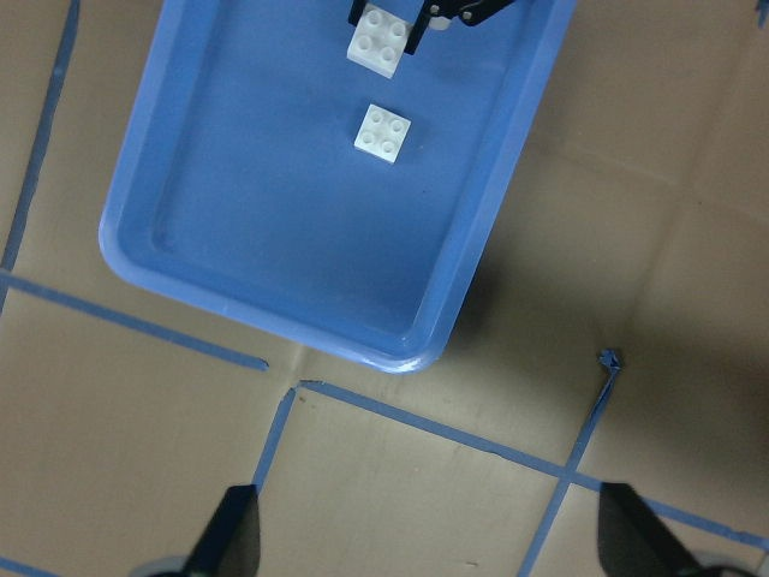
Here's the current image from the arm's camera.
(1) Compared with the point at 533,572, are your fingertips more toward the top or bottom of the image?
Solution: top
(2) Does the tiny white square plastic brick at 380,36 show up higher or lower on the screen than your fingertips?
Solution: higher
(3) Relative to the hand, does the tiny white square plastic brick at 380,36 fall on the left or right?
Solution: left
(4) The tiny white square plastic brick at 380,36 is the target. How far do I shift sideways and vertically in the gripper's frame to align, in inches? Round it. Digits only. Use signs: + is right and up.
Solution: [-1, 8]
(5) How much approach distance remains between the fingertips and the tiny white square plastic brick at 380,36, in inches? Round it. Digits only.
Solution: 9
